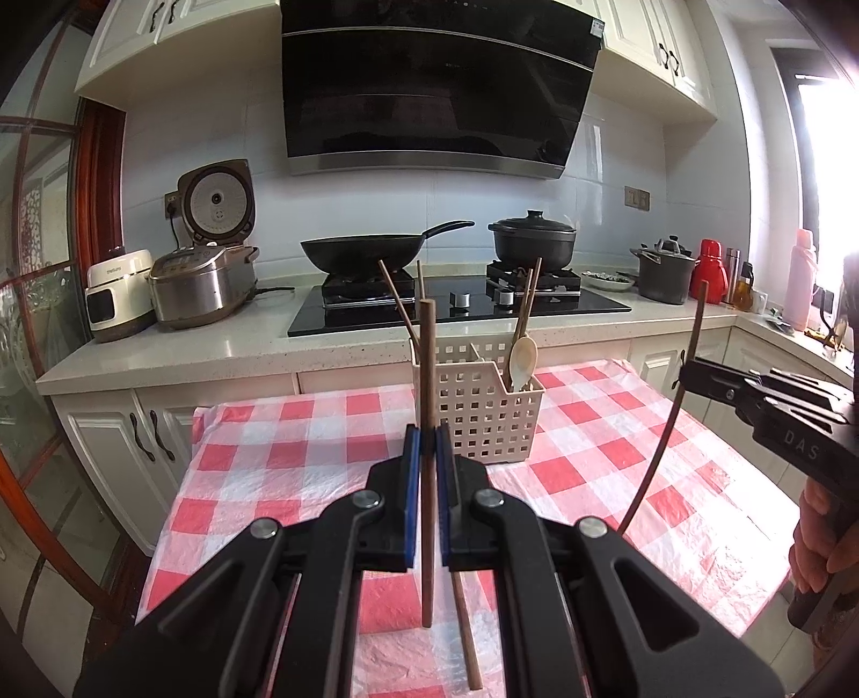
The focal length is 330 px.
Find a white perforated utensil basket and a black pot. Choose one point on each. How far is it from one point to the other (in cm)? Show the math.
White perforated utensil basket: pixel (493, 422), depth ≈ 37.0 cm
Black pot: pixel (529, 238), depth ≈ 77.2 cm
Gap across the image ≈ 40.9 cm
Depth gap = 77.2 - 37.0 = 40.2 cm
Total distance = √(gap across the image² + depth gap²) = √(40.9² + 40.2²) = 57.3 cm
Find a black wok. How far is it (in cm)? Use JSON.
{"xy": [353, 257], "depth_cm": 69.1}
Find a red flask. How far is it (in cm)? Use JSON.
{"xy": [708, 270], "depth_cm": 86.5}
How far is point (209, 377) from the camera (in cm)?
49.5
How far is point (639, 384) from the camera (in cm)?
57.4
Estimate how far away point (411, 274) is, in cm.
107.5
